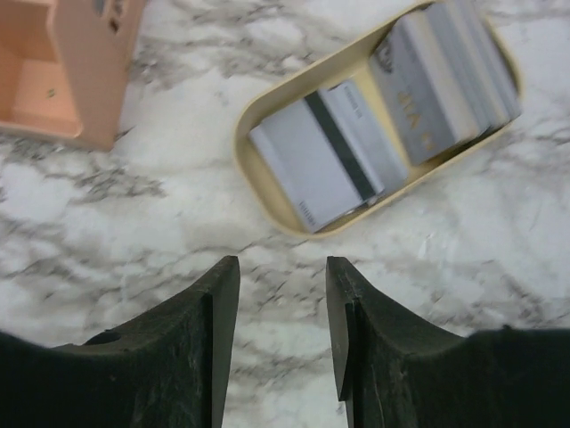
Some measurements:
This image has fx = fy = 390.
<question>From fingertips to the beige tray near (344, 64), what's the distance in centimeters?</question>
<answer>roughly 18 centimeters</answer>
